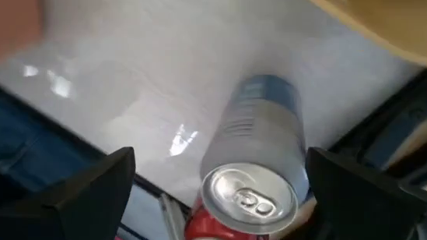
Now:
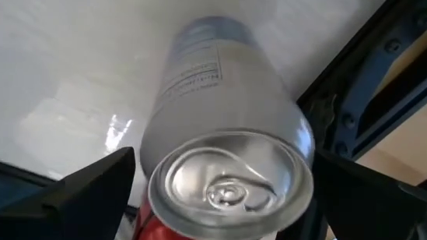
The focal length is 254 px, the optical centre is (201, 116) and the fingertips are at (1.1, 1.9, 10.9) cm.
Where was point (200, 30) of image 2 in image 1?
[254, 88]
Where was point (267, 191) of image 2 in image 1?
[271, 203]
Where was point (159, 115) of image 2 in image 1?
[214, 144]
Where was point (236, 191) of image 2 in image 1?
[251, 199]
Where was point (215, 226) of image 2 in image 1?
[238, 220]
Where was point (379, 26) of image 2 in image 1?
[408, 95]
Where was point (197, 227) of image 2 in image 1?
[228, 217]
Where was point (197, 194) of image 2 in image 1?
[229, 195]
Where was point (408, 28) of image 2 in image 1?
out of view
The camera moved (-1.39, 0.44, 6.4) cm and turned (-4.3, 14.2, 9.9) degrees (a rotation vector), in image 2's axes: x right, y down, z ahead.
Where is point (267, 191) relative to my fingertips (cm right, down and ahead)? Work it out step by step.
Same point in image 1: (271, 203)
Lens distortion: small
Corrected for the turn = (271, 203) rotated by (4.3, -14.2, -9.9) degrees = (217, 172)
Disparity in x = 217 - 267 = -50 px
Pixels from centre = 217 - 201 = 16 px
Depth = (focal length * move right - pixels from centre * move ahead) / disparity = (254 * (-1.39) - 16 * 6.4) / (-50) = (-353.06 - 102.4) / (-50) = -455.46 / (-50) = 9.1 cm
Right of the camera = (x - centre x) * depth / focal length = (267 - 201) * 9.1 / 254 = 2.4 cm
Down from the camera = (y - centre y) * depth / focal length = (191 - 116) * 9.1 / 254 = 2.7 cm
From the fingertips = (right, down, depth) - fingertips = (2.4, 2.7, 9.1) - (1.1, 1.9, 10.9) = (1.3, 0.8, -1.8) cm
Would the fingertips close on that exact spot? yes
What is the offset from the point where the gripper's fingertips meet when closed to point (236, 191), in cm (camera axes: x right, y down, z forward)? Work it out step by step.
Same point in image 1: (251, 199)
Lens distortion: small
Corrected for the turn = (251, 199) rotated by (4.3, -14.2, -9.9) degrees = (199, 173)
Disparity in x = 199 - 236 = -37 px
Pixels from centre = 199 - 201 = -2 px
Depth = (focal length * move right - pixels from centre * move ahead) / disparity = (254 * (-1.39) - (-2) * 6.4) / (-37) = (-353.06 - (-12.8)) / (-37) = -340.26 / (-37) = 9.2 cm
Right of the camera = (x - centre x) * depth / focal length = (236 - 201) * 9.2 / 254 = 1.3 cm
Down from the camera = (y - centre y) * depth / focal length = (191 - 116) * 9.2 / 254 = 2.7 cm
From the fingertips = (right, down, depth) - fingertips = (1.3, 2.7, 9.2) - (1.1, 1.9, 10.9) = (0.2, 0.8, -1.7) cm
Would the fingertips close on that exact spot? yes
